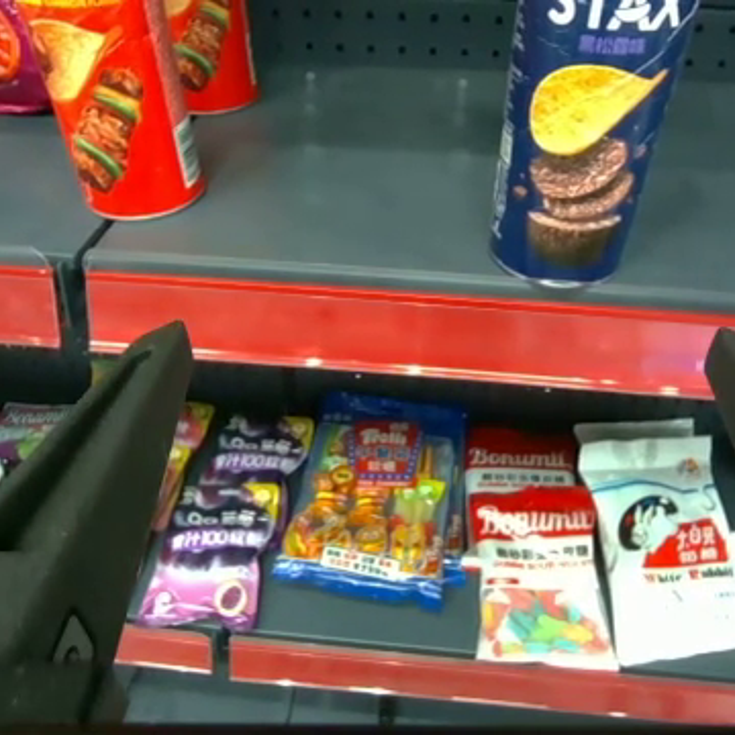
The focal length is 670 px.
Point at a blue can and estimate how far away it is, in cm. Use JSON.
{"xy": [597, 54], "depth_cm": 24.7}
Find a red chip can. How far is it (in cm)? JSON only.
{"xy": [207, 43], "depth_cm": 43.3}
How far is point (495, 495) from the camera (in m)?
0.678
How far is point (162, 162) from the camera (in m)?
0.344
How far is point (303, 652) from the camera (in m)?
0.600
